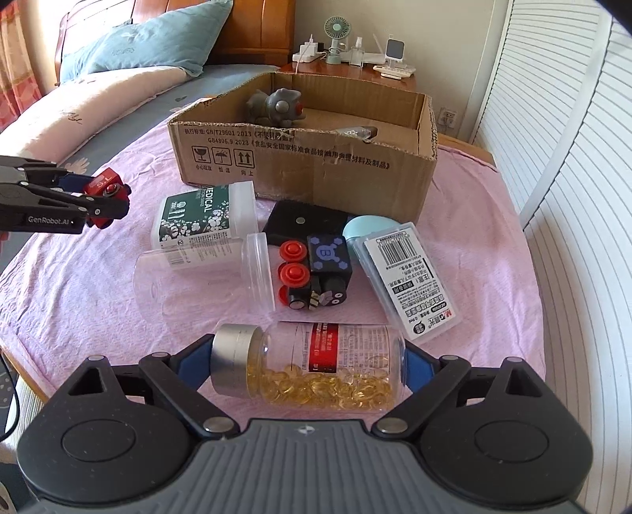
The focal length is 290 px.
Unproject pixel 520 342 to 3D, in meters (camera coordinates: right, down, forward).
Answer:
(0.171, 0.057, 0.187)

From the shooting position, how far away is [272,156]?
24.0cm

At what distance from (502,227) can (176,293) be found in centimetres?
32.9

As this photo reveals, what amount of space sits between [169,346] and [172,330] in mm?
13

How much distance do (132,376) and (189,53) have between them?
3.741 feet

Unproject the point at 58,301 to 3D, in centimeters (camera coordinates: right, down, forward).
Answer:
(-22.8, 2.7, 19.6)

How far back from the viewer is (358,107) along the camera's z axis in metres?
0.400

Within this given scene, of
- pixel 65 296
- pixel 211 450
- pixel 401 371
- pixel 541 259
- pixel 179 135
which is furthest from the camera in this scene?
pixel 541 259

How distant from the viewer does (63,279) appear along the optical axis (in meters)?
0.212

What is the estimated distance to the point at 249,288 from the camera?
0.170 m

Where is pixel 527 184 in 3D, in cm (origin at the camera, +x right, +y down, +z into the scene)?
(57.8, -22.8, 59.2)

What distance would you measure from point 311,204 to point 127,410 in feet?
0.783

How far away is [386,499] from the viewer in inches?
1.43

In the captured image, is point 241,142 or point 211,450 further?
point 241,142

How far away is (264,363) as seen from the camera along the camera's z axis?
12.2 cm

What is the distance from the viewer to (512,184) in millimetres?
694

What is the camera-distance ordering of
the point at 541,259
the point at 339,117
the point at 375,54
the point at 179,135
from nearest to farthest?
the point at 179,135 → the point at 339,117 → the point at 541,259 → the point at 375,54

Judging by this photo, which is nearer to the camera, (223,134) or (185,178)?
(223,134)

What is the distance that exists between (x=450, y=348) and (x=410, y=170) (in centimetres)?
13.8

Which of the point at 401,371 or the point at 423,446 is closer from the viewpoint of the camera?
the point at 423,446

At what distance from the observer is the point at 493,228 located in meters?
0.275

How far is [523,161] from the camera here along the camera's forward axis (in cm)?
62.2
